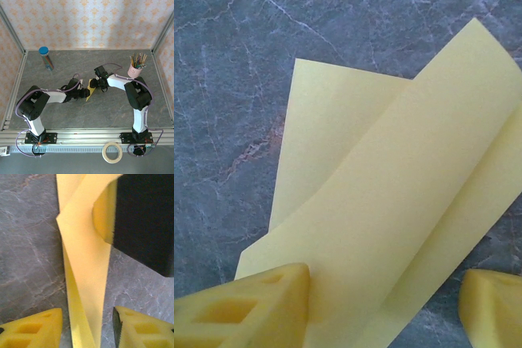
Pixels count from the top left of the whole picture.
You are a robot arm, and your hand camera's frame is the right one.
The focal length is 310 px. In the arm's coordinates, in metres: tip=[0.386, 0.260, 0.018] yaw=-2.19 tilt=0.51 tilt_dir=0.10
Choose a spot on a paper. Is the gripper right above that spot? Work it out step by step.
Paper: pixel (403, 179)
Where the gripper would land: (391, 278)
Offset right in the image: about 0.006 m
Offset up in the image: about 0.030 m
Image right, in the arm's axes = (cos(yaw), sin(yaw)) = (cos(-2.19), sin(-2.19)) = (-0.580, -0.814)
Image up, in the arm's axes = (-sin(yaw), cos(yaw)) = (0.814, -0.580)
Move = offset right * image right + offset up * image up = 0.006 * (-0.580, -0.814) + 0.030 * (0.814, -0.580) = (0.021, -0.022) m
Goal = tip + move = (0.386, 0.260) + (0.021, -0.022) = (0.407, 0.238) m
Distance to move = sqrt(0.021^2 + (-0.022)^2) = 0.030 m
Lined up (within 0.02 m)? 0.030 >= 0.02, so no
